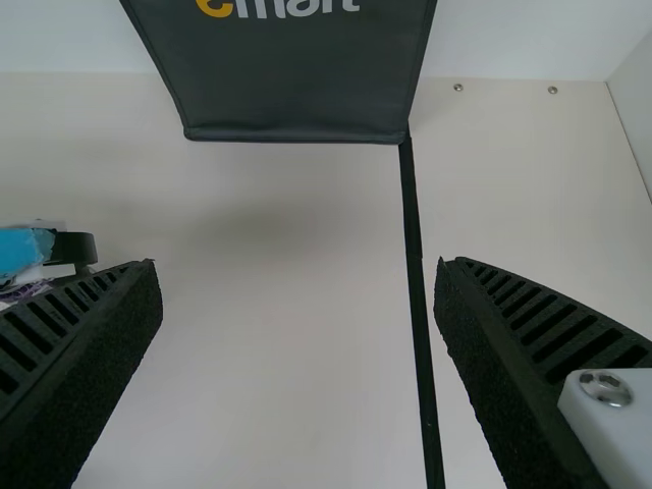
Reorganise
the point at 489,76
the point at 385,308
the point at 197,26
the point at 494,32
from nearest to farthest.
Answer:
the point at 197,26, the point at 385,308, the point at 494,32, the point at 489,76

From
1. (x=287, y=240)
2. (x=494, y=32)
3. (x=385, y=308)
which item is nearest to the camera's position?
(x=385, y=308)

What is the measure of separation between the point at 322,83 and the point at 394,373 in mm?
327

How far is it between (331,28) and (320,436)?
39.5cm

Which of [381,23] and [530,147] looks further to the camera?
[530,147]

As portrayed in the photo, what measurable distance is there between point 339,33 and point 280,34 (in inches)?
2.27

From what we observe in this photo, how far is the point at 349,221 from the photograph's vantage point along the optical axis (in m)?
0.486

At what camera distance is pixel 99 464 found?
0.373 metres

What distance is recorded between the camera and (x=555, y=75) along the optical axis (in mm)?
585

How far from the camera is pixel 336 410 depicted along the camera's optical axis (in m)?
0.396

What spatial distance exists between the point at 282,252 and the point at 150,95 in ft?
1.040

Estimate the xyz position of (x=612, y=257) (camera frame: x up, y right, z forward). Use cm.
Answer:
(-1.6, 34.0, 47.1)

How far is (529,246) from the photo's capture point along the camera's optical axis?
47.6 centimetres

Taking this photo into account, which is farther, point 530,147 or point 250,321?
point 530,147

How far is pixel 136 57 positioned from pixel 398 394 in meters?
0.566

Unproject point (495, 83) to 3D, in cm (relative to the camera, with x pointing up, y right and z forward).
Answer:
(23.8, 25.0, 58.8)

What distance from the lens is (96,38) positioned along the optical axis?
1.762 feet

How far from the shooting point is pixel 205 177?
1.676 ft

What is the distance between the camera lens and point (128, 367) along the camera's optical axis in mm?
95

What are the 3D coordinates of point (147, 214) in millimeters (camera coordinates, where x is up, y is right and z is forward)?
(36, -220, 488)

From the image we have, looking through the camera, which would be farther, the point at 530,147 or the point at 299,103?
the point at 530,147

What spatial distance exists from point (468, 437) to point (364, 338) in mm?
137

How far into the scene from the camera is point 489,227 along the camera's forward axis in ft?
1.591
